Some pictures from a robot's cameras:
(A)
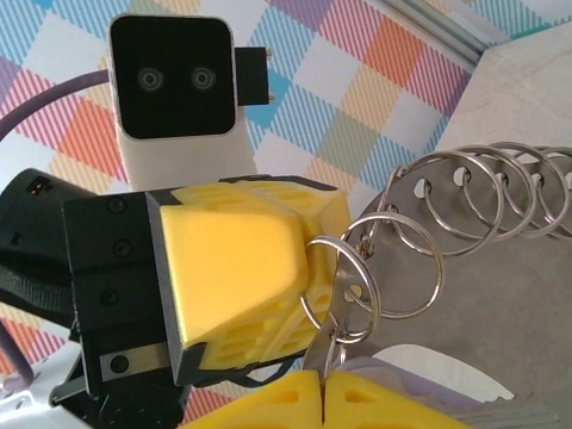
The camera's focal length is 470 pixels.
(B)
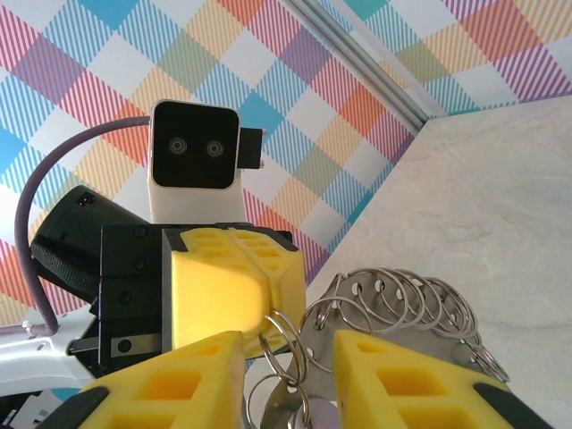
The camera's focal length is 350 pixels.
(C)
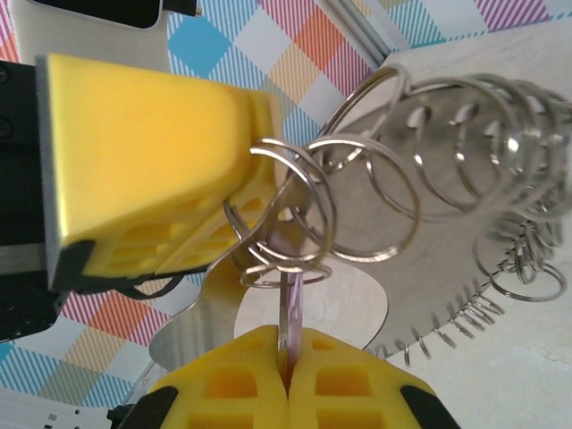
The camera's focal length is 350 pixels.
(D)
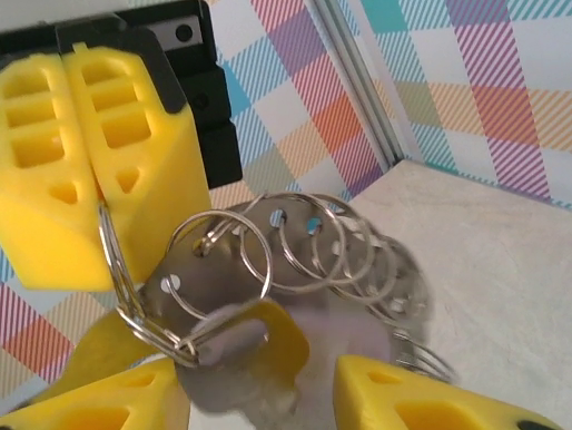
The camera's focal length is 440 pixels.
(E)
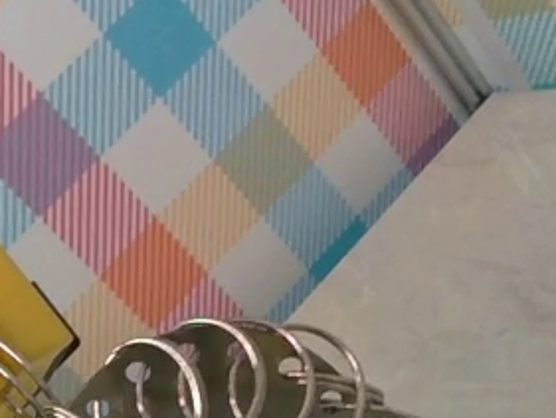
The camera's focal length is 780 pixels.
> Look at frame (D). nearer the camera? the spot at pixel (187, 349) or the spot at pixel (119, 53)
The spot at pixel (187, 349).
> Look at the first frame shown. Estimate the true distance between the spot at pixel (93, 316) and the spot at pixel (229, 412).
3.8 inches.
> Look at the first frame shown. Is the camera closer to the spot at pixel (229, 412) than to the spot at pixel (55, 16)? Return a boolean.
True
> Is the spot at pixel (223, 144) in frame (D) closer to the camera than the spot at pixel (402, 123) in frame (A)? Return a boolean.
True
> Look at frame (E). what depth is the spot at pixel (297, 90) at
34.5 inches.
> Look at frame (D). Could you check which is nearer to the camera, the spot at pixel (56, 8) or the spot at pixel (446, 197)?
The spot at pixel (56, 8).
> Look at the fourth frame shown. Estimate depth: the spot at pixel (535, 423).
2.6 inches.
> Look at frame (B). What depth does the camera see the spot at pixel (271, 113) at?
29.4 inches.
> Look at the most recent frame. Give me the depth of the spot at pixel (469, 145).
33.8 inches.
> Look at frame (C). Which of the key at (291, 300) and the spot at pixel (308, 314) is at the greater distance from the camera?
The spot at pixel (308, 314).
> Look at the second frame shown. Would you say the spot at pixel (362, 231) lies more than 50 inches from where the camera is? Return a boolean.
False
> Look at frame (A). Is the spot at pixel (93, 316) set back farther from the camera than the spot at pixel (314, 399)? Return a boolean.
True
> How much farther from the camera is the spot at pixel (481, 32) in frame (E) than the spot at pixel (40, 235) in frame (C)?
30.8 inches.
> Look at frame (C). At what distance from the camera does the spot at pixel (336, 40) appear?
28.7 inches.
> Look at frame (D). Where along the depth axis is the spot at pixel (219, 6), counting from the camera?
28.0 inches.
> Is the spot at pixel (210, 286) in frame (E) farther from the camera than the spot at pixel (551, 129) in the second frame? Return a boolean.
True
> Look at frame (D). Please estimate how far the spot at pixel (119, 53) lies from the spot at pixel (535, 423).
4.6 inches.
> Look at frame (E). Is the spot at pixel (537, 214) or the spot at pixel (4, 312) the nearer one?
The spot at pixel (4, 312).
